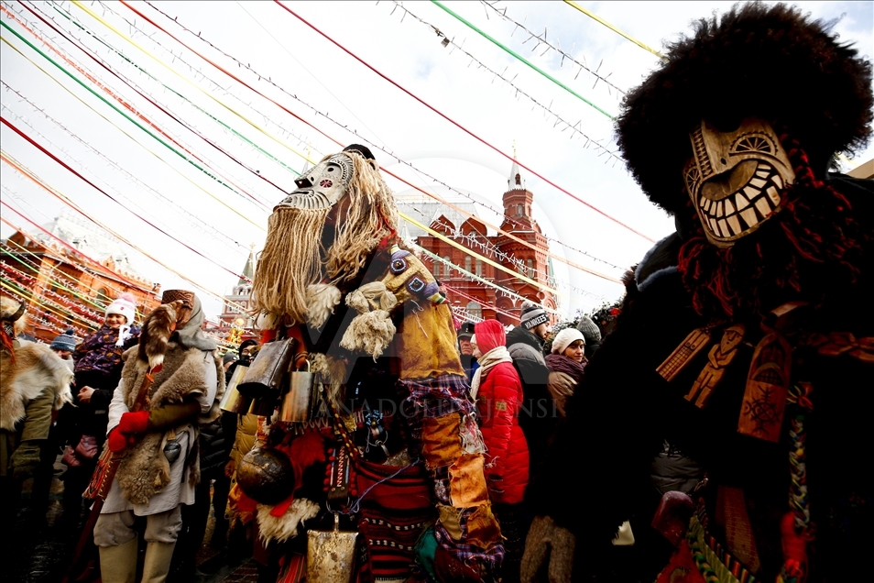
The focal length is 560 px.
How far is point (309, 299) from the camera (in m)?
1.619
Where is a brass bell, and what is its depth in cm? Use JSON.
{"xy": [298, 397], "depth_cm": 149.2}
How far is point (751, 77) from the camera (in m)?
1.054
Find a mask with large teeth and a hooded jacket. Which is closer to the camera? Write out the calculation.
Mask with large teeth: pixel (736, 179), depth ~ 106.4 cm
Hooded jacket: pixel (502, 423), depth ~ 248.7 cm
Comparison: 106.4 < 248.7
Closer: mask with large teeth
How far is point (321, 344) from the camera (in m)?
1.627
